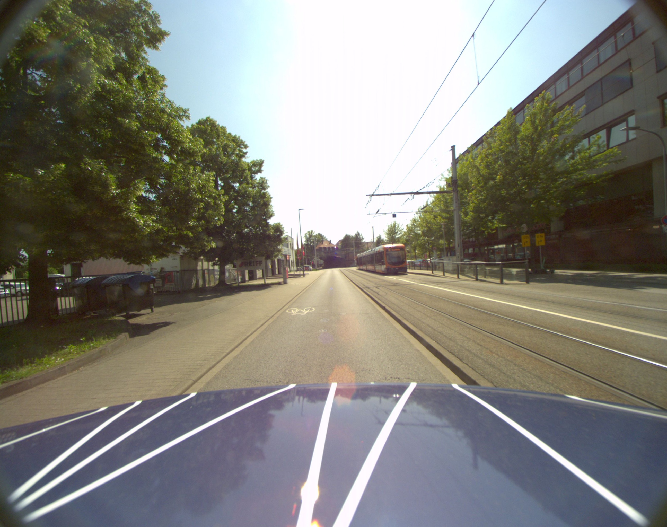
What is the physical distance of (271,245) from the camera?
17.4 m

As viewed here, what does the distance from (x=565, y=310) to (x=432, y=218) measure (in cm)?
2430

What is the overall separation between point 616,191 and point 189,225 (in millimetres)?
28987

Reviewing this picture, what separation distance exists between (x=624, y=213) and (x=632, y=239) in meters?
4.05

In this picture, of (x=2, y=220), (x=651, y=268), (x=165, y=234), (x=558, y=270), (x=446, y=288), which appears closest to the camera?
(x=2, y=220)

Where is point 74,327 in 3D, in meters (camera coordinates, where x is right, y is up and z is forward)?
(-7.28, -1.70, 6.55)

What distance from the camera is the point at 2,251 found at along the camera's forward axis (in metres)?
4.58

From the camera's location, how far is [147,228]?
530 centimetres

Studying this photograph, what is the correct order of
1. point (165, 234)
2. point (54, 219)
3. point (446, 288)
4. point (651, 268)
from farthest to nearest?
1. point (651, 268)
2. point (446, 288)
3. point (165, 234)
4. point (54, 219)

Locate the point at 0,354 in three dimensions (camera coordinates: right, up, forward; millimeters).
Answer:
(-5973, -1571, 4183)

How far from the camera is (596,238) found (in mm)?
17715

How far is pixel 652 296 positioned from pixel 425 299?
724 cm

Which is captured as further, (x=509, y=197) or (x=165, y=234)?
(x=509, y=197)

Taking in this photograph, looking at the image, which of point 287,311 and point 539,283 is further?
point 539,283

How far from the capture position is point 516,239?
82.9 ft

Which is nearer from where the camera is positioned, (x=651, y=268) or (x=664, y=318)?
(x=664, y=318)

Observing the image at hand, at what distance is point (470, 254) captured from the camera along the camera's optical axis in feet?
111

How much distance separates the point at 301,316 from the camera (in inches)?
307

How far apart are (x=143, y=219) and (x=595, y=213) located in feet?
100.0

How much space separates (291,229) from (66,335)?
27109 millimetres

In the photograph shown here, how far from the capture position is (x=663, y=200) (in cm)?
1522

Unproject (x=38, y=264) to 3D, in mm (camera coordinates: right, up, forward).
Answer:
(-8089, 57, 6407)

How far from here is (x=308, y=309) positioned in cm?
901
